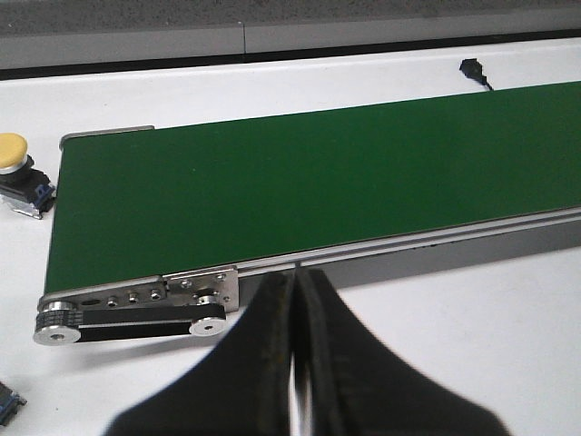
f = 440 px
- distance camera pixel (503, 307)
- roughly 15.1in
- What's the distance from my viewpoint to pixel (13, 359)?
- roughly 13.4in
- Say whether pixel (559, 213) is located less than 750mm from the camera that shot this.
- yes
